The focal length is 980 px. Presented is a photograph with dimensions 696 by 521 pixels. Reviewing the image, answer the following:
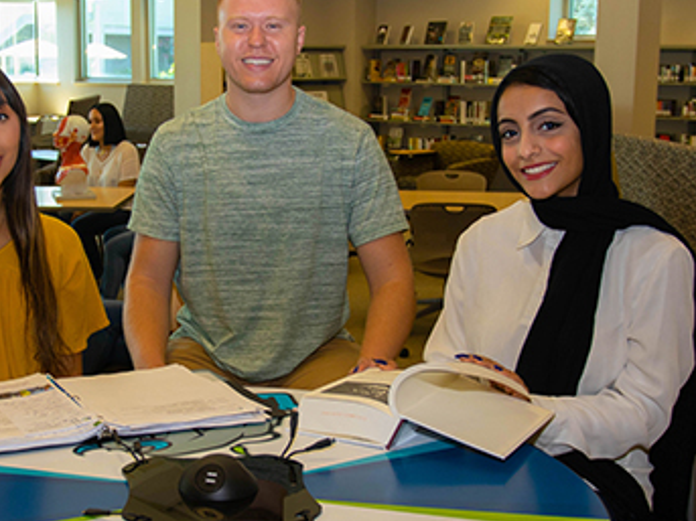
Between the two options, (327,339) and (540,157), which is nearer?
(540,157)

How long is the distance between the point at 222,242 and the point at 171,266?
0.17m

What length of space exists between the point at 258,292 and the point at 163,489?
107 cm

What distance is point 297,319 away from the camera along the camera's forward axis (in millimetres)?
2432

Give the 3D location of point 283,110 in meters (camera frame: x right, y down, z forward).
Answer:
(-0.16, -0.37, 2.42)

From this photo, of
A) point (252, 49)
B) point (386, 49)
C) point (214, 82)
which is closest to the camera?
point (252, 49)

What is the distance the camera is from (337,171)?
2.44 meters

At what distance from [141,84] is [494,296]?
11750 mm

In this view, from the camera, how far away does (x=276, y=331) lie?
2.42 m

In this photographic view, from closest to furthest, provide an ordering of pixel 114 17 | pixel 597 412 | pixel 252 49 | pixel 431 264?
pixel 597 412
pixel 252 49
pixel 431 264
pixel 114 17

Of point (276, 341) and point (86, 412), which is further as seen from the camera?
point (276, 341)

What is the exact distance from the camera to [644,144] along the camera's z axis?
3.94 metres

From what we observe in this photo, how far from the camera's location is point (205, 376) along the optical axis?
1.92 metres

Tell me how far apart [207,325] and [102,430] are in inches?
34.7

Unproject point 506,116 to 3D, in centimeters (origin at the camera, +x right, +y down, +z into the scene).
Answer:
(31, -29, 200)

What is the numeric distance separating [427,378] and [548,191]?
463 millimetres

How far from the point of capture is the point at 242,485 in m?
1.35

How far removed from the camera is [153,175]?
243 centimetres

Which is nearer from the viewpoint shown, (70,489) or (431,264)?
(70,489)

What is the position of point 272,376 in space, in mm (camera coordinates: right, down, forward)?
(-187, 287, 2428)

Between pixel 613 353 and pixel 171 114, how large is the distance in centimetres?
1108

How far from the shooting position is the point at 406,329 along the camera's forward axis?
2.41 metres

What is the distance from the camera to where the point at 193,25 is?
29.8ft
